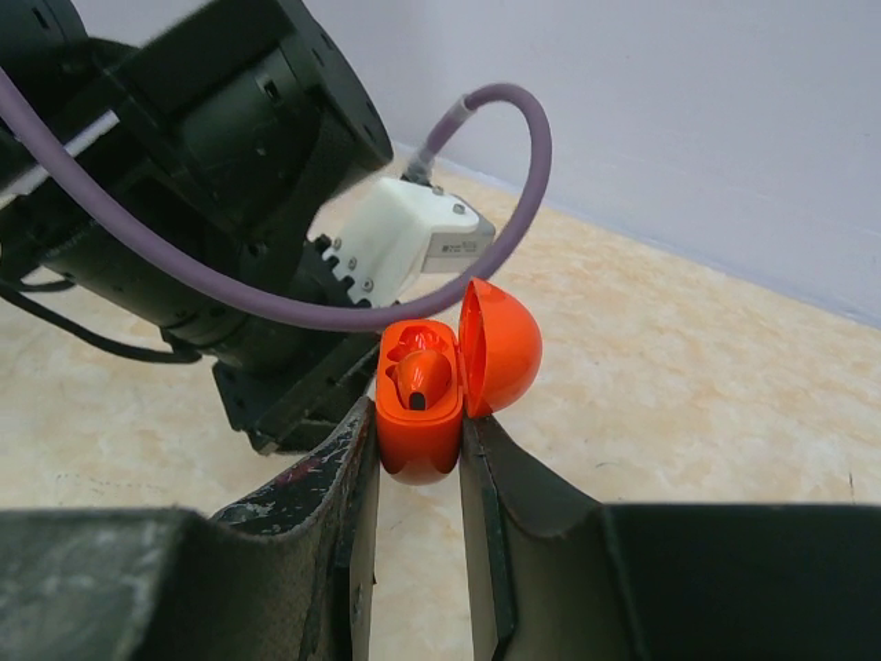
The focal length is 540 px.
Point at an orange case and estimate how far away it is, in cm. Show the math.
Pixel: (435, 378)
Edges: (378, 443), (514, 297)
Size in the image = sqrt((514 - 378)^2 + (443 - 297)^2) = 200 px
True size: about 4.8 cm
Distance from the camera = focal length * true size / size in the image = 540 * 4.8 / 200 = 13.0 cm
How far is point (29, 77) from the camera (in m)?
0.158
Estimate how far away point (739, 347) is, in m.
0.487
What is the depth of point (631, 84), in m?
0.578
